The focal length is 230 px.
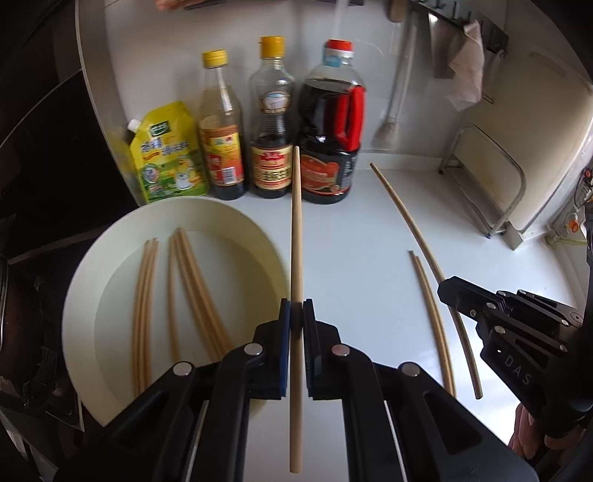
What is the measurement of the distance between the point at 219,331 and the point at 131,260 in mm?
179

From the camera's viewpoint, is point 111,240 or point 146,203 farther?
point 146,203

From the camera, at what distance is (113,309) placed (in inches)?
8.82

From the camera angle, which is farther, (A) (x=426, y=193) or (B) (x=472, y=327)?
(A) (x=426, y=193)

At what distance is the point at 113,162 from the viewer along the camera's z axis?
0.793ft

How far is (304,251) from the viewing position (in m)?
0.32

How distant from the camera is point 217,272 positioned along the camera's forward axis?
268mm

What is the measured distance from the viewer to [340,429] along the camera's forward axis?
0.19m

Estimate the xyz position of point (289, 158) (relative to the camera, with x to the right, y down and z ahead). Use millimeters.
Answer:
(-10, -136, 328)

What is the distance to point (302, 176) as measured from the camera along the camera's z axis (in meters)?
0.35

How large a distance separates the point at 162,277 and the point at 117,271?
0.09m

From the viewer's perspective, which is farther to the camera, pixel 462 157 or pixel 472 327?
pixel 462 157

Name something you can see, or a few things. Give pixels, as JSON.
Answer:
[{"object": "bowl", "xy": [85, 292]}]

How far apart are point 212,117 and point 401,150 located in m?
0.39

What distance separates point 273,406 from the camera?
201mm

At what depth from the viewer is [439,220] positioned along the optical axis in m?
0.38

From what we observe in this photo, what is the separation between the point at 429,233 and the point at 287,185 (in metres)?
0.26

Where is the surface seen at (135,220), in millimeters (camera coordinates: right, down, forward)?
(-220, -38, 254)
